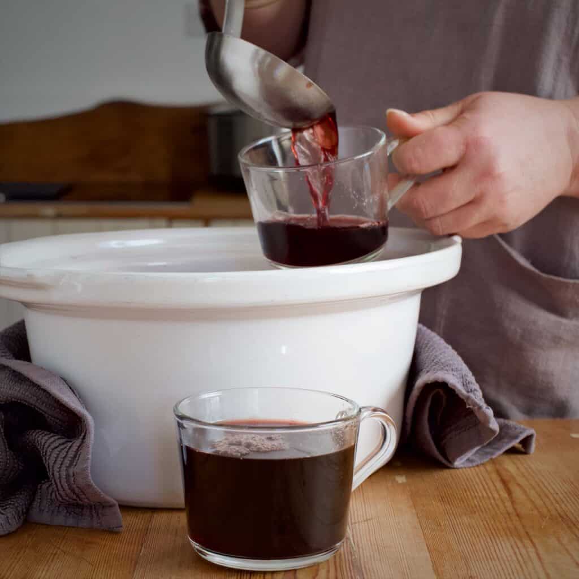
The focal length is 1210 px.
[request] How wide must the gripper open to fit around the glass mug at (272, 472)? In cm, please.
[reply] Close to 9.2 cm.
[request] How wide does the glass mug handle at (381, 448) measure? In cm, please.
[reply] Around 2.1 cm, I'd say.
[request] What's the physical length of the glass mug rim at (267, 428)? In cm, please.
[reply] Best guess, 9.1 cm.
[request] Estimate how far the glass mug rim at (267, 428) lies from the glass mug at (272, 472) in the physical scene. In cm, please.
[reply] Estimated: 2.3 cm.
